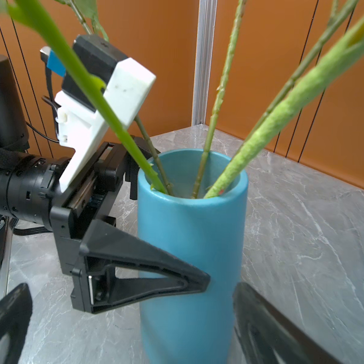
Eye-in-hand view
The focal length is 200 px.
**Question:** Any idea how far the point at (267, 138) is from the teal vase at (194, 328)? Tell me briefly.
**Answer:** roughly 0.137 m

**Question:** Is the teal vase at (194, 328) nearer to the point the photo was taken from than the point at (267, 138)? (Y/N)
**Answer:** N.

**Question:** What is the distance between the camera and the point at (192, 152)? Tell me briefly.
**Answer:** The point at (192, 152) sits about 0.169 m away.

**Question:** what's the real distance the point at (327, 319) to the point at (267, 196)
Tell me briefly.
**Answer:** Straight line: 0.236 m.

